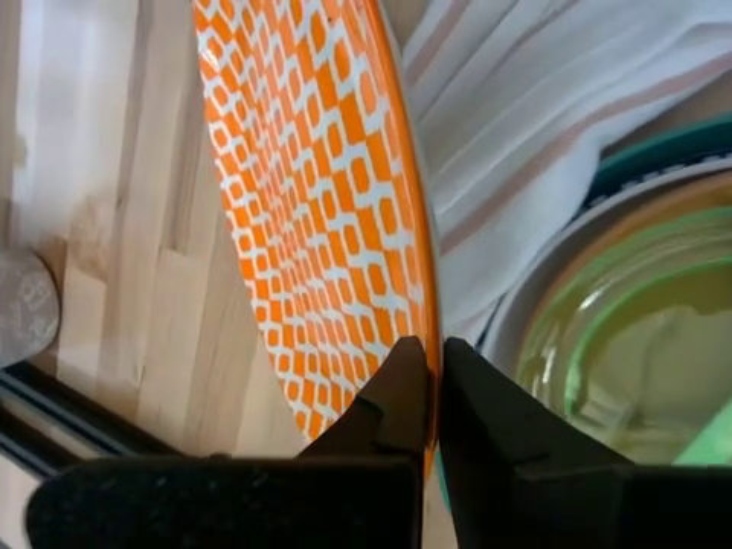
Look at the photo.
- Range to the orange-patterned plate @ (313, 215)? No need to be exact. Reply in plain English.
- The orange-patterned plate @ (313, 215) sits 0.15 meters from the camera.
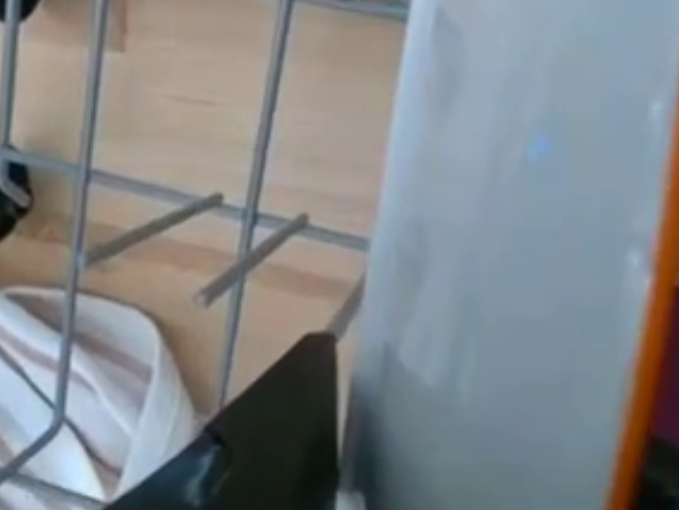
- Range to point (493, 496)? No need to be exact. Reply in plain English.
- Point (493, 496) sits 0.07 meters from the camera.
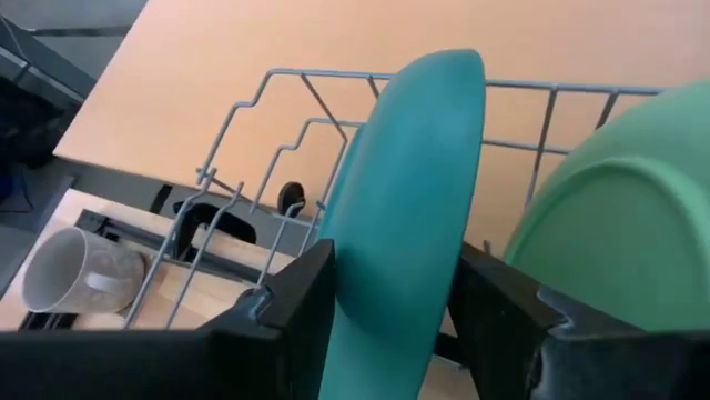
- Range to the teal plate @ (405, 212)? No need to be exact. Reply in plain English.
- The teal plate @ (405, 212) sits 0.09 meters from the camera.
